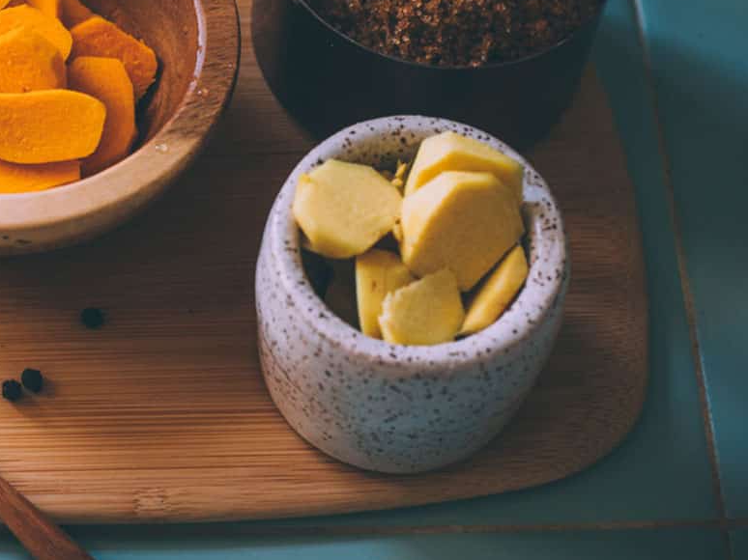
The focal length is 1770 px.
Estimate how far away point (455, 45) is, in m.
0.395
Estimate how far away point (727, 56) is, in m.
0.462
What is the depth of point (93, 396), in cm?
39.5
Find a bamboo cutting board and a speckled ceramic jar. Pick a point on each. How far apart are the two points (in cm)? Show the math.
Bamboo cutting board: pixel (127, 372), depth ≈ 39.7 cm
Speckled ceramic jar: pixel (390, 377), depth ≈ 35.0 cm
Difference across the image ≈ 5.4 cm
Depth difference = 39.7 − 35.0 = 4.7 cm
Total distance = √(difference across the image² + depth difference²) = √(5.4² + 4.7²) = 7.2 cm
